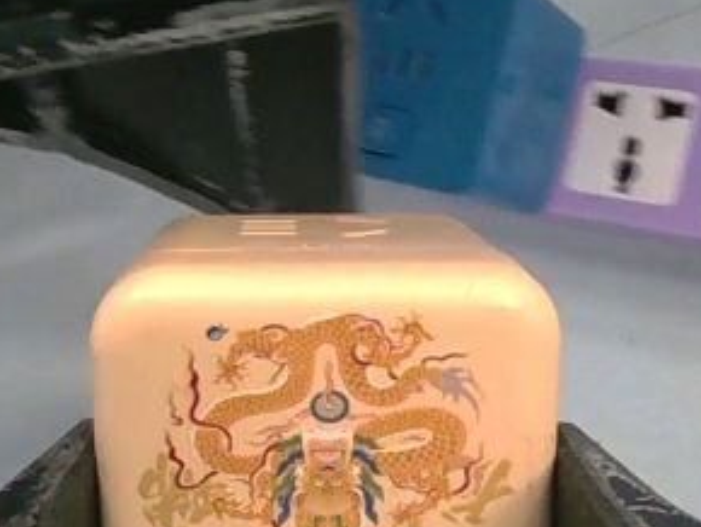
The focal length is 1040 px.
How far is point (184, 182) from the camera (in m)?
0.23
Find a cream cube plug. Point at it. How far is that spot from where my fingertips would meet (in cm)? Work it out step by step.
Where the fingertips would meet: at (335, 447), depth: about 14.9 cm
Cream cube plug: at (327, 371), depth: about 12.1 cm
Forward = object depth - fingertip depth = 12.1 - 14.9 = -2.8 cm
Right of the fingertips: about -0.1 cm
Down from the fingertips: about -1.2 cm
Distance = sqrt(forward^2 + right^2 + down^2) = sqrt((-2.8)^2 + (-0.1)^2 + (-1.2)^2) = 3.0 cm
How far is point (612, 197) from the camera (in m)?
0.31
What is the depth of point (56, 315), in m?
0.46
